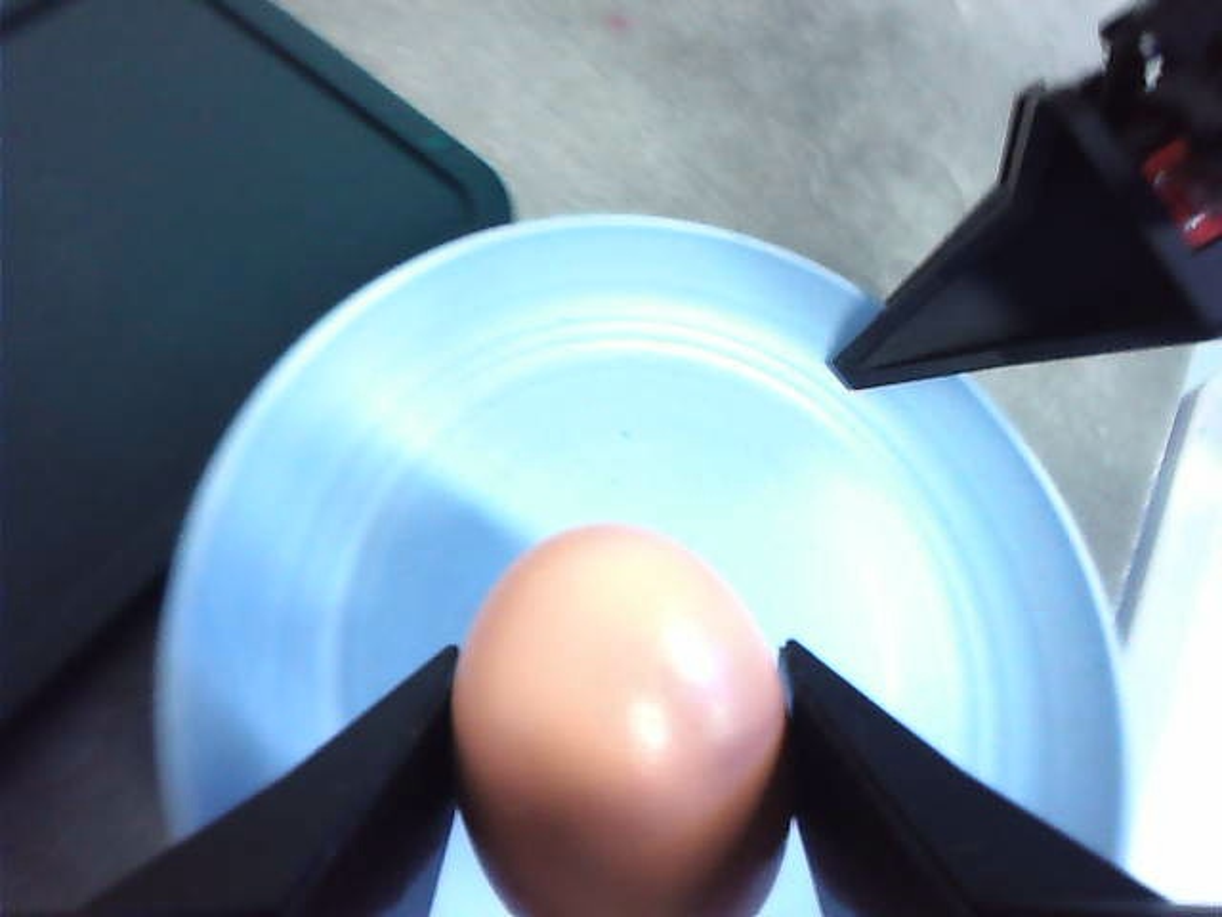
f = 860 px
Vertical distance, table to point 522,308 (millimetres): 41
